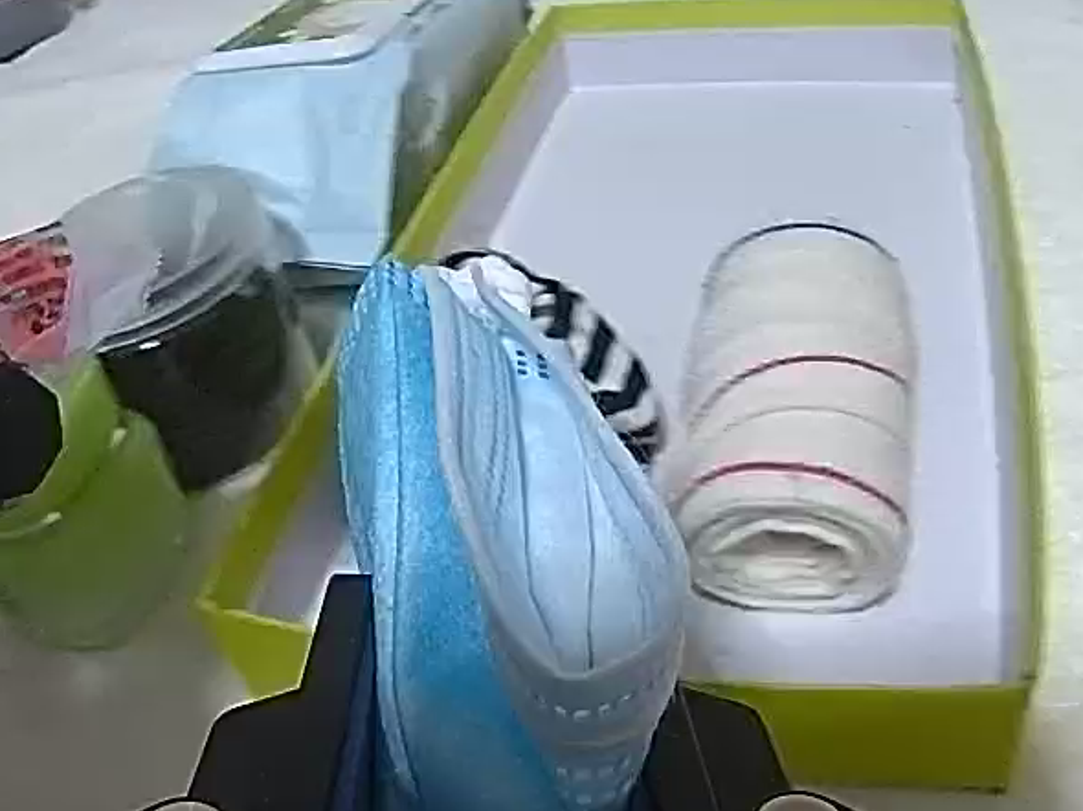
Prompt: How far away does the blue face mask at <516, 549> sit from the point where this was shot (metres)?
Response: Maybe 0.094 m.

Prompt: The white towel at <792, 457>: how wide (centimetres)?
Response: Approximately 4.2 cm.

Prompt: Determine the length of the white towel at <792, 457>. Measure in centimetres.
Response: Looks like 7.6 cm.

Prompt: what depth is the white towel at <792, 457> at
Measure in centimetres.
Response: Roughly 18.8 cm.

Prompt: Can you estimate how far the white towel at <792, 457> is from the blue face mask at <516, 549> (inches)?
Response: It's about 4.2 in.

